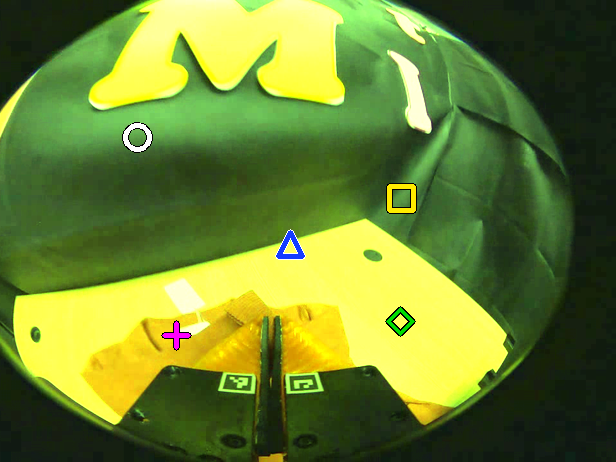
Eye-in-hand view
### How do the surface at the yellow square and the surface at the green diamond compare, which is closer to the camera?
surface at the green diamond

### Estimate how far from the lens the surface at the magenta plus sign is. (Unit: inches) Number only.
8.4

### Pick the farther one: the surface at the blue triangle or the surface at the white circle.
surface at the blue triangle

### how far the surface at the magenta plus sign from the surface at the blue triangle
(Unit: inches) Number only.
13.1

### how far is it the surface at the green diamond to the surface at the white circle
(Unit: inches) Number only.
21.4

